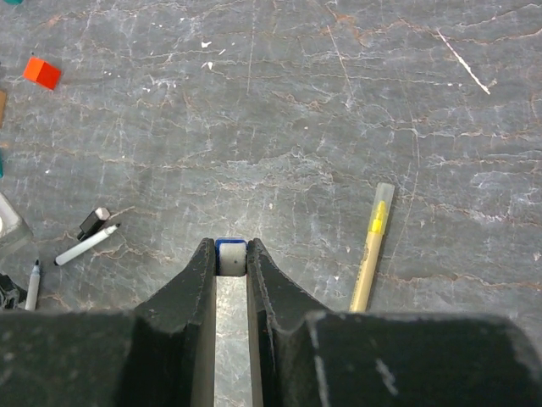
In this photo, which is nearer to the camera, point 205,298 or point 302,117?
point 205,298

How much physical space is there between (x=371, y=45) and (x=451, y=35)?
0.06 meters

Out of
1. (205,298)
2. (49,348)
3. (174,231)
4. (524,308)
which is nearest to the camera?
(49,348)

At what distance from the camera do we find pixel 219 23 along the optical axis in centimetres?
36.6

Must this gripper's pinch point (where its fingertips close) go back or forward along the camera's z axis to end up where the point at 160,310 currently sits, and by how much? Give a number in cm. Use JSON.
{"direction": "back", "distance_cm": 7.3}

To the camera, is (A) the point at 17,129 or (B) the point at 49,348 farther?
(A) the point at 17,129

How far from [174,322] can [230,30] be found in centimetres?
35.2

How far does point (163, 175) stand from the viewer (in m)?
0.35

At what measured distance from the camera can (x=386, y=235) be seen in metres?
0.29

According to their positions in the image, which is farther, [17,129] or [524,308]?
[17,129]

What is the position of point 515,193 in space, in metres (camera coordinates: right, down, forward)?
(0.171, -0.007, 0.273)

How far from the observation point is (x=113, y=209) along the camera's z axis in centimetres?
36.0

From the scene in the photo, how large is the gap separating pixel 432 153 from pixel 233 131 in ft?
0.55

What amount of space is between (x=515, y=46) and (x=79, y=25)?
1.458 feet

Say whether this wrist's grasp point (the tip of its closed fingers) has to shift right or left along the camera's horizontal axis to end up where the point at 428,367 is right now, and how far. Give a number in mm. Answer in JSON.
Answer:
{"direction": "right", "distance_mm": 29}

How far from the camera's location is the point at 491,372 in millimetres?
33

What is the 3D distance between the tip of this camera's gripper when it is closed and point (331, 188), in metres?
0.17

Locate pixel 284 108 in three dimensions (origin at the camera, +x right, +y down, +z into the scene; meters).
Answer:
(0.012, -0.085, 0.330)

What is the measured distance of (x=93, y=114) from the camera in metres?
0.39

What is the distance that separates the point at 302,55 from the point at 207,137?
0.377 ft

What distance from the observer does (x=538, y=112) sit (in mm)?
278

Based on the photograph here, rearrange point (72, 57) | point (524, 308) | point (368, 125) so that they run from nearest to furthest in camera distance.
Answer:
point (524, 308)
point (368, 125)
point (72, 57)

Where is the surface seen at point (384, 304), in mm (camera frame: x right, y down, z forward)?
(84, 75, 281)

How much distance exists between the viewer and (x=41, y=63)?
392 mm

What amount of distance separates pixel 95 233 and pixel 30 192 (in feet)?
0.36

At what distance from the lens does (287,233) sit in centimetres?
30.9

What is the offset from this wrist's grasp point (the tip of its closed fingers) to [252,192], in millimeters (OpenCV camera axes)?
(-1, -27, 175)
